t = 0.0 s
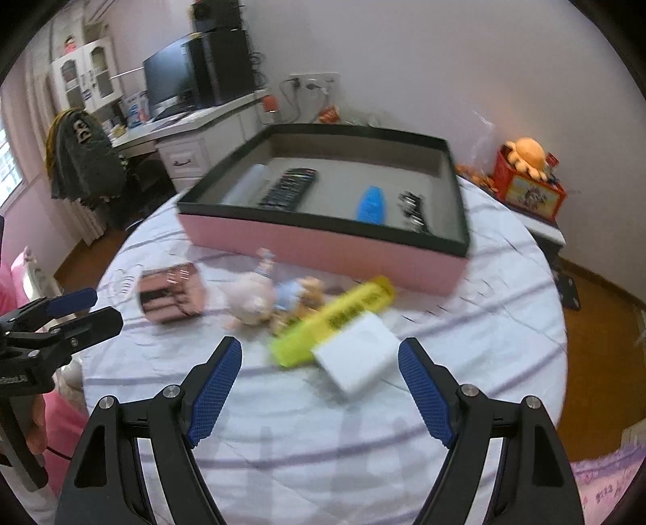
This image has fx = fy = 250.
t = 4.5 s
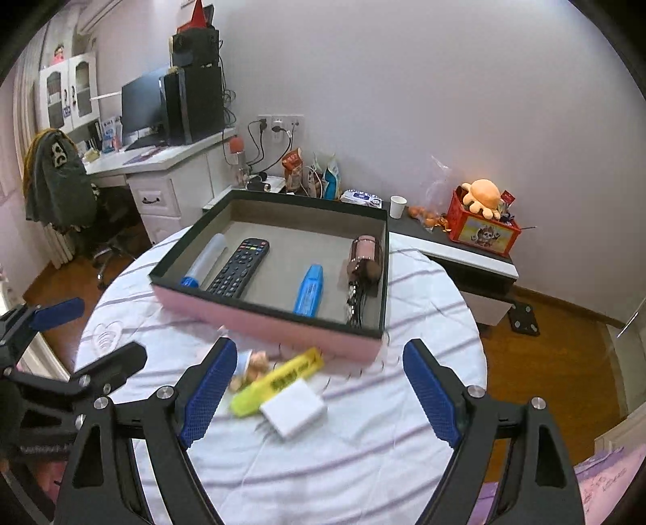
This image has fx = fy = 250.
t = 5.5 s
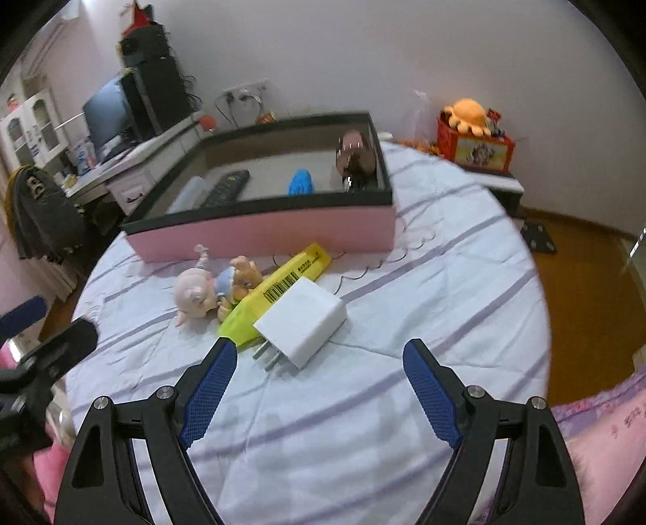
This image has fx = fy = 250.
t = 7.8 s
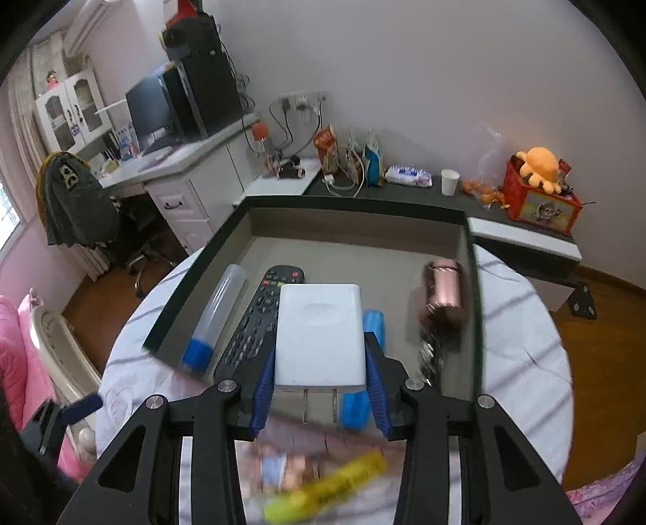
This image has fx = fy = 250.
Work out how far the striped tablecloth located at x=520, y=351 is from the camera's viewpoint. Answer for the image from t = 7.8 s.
Maybe 6.8 in.
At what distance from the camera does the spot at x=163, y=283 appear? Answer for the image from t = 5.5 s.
Its depth is about 8.6 in.
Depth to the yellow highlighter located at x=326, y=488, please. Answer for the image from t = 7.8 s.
Roughly 5.1 in from the viewpoint.
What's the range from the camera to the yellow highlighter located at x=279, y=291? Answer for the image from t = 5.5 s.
Close to 6.9 in.
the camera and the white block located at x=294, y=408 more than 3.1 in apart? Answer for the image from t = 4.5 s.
yes
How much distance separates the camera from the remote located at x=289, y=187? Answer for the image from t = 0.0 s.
Depth: 11.0 in.
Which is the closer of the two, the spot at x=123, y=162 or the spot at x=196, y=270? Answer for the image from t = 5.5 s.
The spot at x=196, y=270 is the nearer one.
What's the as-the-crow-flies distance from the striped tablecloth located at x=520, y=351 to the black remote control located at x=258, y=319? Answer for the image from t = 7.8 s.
Looks like 10.3 in.
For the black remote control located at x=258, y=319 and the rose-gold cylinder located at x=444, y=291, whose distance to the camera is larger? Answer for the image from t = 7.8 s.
I'd go with the black remote control.
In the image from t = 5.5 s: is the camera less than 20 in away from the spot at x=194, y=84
no
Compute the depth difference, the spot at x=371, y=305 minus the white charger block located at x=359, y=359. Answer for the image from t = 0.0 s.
The spot at x=371, y=305 sits 1.4 in further back.
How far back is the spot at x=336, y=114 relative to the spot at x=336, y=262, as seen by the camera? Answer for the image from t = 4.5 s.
23.4 in more distance.
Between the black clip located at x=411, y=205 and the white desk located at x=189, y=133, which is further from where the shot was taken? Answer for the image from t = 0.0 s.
It's the white desk.
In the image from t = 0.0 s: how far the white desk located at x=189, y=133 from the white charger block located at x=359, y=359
Somewhere around 38.6 in.
